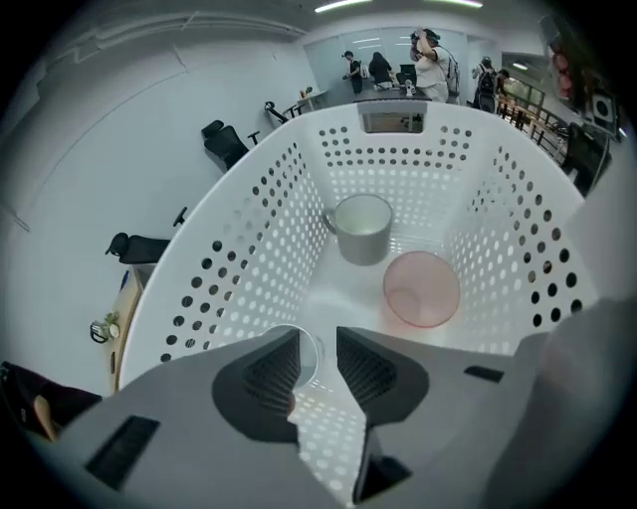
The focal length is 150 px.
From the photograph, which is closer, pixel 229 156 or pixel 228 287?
pixel 228 287

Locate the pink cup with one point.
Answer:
(422, 287)

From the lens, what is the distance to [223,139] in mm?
1614

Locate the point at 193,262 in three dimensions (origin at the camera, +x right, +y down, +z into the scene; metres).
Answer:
(-0.101, 0.006, 0.102)

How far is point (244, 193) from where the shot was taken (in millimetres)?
132

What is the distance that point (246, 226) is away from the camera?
0.143 meters

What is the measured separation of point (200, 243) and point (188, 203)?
2.295 metres

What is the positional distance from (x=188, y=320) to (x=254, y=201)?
0.128 m

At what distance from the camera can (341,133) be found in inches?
6.57

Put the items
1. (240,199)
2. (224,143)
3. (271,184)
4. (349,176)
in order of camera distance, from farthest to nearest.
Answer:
(224,143) > (349,176) > (271,184) > (240,199)

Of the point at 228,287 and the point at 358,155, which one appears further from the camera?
the point at 358,155

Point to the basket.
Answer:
(250,249)

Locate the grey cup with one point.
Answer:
[359,230]

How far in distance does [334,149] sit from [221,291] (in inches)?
8.95

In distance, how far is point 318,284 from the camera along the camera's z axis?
26.1 cm

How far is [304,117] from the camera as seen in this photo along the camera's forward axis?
0.525 feet

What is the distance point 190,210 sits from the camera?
5.332 feet

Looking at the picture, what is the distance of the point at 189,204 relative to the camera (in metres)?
1.593

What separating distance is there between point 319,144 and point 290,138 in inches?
1.75

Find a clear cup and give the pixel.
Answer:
[310,360]

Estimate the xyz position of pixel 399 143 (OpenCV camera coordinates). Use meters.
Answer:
(0.105, -0.146, 0.155)
